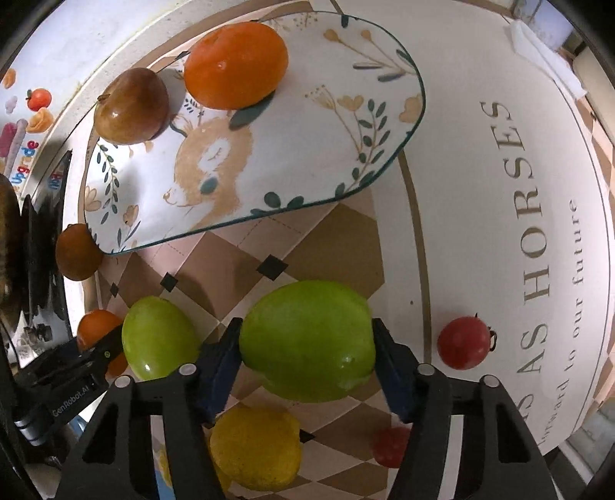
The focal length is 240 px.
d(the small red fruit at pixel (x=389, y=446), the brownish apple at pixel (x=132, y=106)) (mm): 275
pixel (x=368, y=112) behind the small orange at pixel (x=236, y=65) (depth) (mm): 23
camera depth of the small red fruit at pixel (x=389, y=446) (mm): 104
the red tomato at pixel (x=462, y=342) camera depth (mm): 94
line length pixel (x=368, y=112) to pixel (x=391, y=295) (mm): 103
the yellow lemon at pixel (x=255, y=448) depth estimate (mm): 94
